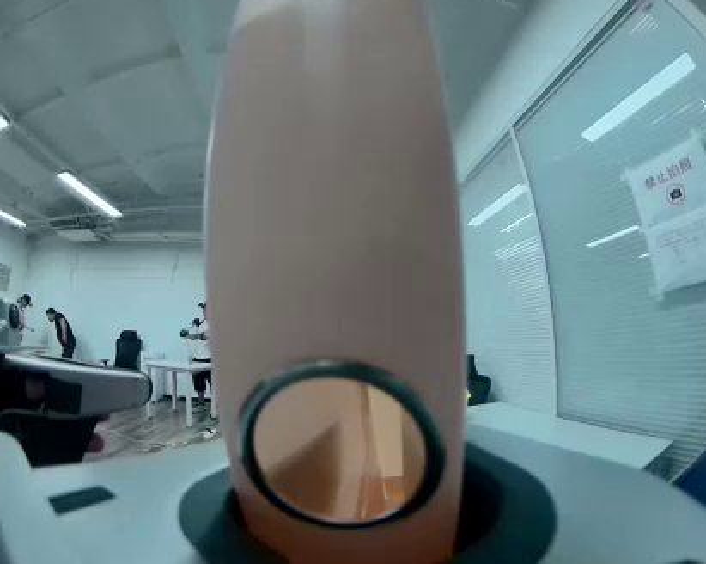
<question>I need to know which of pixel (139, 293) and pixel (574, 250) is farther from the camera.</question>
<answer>I'd go with pixel (139, 293).</answer>
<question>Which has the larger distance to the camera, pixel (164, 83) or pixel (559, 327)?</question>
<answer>That would be pixel (164, 83).</answer>
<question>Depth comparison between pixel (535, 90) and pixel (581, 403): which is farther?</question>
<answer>Pixel (535, 90), it's more distant.</answer>
